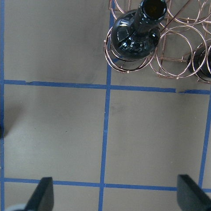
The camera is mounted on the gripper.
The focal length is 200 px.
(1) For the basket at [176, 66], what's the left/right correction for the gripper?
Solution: right 162 millimeters
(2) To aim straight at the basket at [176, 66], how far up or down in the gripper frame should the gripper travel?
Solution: up 111 millimeters
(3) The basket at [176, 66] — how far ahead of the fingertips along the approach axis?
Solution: 314 millimeters
